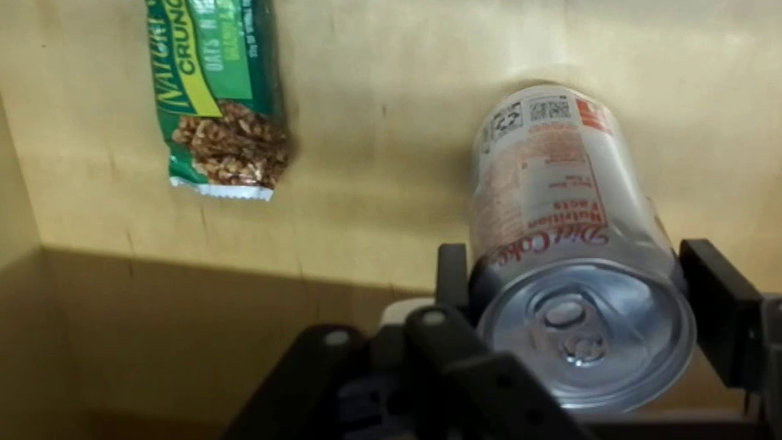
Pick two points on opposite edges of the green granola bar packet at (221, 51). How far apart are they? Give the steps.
Actual size ~ 3.8 cm
Edge pixels: (150, 61), (275, 45)
Apparent size = sqrt((275 - 150)**2 + (61 - 45)**2) = 126 px
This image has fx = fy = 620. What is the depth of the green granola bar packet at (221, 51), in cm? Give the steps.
Depth = focal length * actual size / apparent size = 620 * 3.8 / 126 = 18.7 cm
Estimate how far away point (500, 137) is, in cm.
19.8
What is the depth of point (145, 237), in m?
0.260
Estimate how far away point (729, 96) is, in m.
0.222
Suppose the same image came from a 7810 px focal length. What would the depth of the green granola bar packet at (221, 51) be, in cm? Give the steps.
Depth = focal length * actual size / apparent size = 7810 * 3.8 / 126 = 235.5 cm
